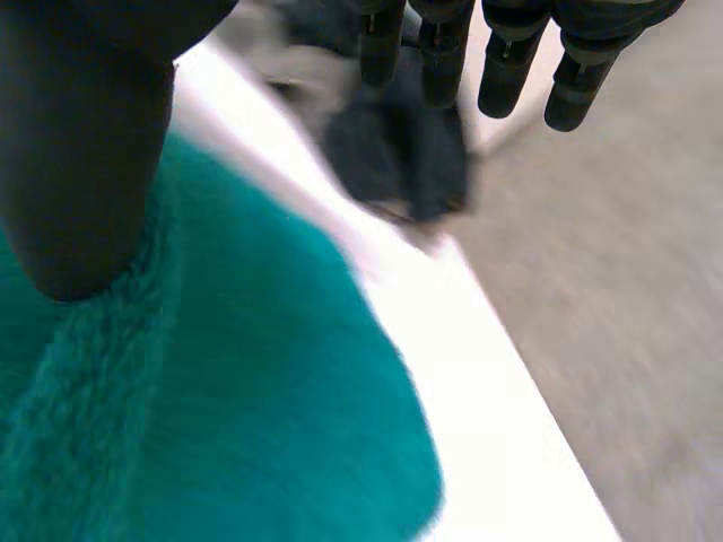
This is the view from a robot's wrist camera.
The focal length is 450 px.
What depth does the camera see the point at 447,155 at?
Approximately 51.8 centimeters.
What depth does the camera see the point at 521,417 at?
Approximately 50.5 centimeters.
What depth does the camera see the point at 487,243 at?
Approximately 81.8 centimeters.
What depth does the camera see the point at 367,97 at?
Approximately 47.7 centimeters.
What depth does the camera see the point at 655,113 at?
Approximately 70.1 centimeters.
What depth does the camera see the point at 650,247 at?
Approximately 62.9 centimeters.
